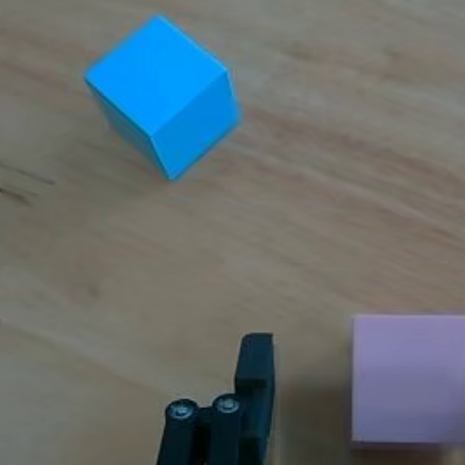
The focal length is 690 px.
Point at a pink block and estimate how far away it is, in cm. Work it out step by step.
Location: (415, 366)
Opposite edges: (416, 316), (416, 443)
Size in the image = 443 - 316 = 127 px
Actual size ≈ 2.9 cm
Distance from the camera = focal length · actual size / size in the image = 690 · 2.9 / 127 = 15.8 cm
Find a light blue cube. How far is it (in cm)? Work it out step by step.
Location: (164, 93)
Opposite edges: (120, 44), (213, 145)
Size in the image = √((213 - 120)² + (145 - 44)²) = 137 px
Actual size ≈ 4.1 cm
Distance from the camera = focal length · actual size / size in the image = 690 · 4.1 / 137 = 20.6 cm
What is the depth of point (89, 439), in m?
0.184
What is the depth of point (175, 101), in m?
0.193
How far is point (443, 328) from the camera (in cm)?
16.4
